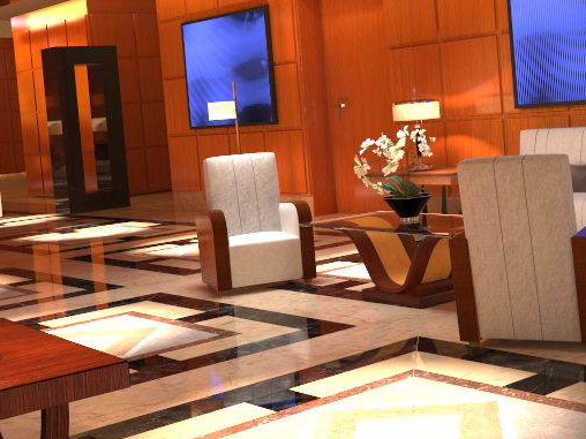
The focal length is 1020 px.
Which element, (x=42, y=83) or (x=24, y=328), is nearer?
(x=24, y=328)

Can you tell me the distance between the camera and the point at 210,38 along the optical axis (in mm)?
13398

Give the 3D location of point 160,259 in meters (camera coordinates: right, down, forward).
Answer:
(-1.20, 0.36, 9.59)

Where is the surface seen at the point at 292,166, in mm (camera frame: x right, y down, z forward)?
(-3, -643, 12389)

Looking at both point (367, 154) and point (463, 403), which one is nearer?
point (463, 403)

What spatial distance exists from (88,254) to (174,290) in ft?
9.84

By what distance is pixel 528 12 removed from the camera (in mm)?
9068

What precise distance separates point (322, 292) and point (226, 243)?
2.50 feet

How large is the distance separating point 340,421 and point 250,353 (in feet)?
4.63

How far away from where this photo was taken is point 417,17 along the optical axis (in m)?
10.3

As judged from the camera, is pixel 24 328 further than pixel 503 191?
No

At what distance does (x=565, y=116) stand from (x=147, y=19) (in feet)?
36.2

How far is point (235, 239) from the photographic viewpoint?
7457mm

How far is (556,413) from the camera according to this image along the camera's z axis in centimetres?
397

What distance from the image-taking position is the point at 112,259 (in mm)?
9906

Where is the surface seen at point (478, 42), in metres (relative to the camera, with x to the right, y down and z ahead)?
(1.78, -1.72, 9.69)

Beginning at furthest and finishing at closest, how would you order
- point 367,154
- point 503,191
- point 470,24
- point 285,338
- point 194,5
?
point 194,5
point 367,154
point 470,24
point 285,338
point 503,191

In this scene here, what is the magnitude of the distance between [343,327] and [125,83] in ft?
42.8

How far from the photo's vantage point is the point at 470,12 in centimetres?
972

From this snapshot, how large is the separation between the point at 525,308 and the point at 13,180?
78.1 feet

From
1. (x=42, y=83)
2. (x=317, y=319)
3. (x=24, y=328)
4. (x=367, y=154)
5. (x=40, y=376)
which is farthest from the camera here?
(x=42, y=83)

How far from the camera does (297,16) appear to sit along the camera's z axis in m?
12.0

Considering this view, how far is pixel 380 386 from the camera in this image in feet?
15.1
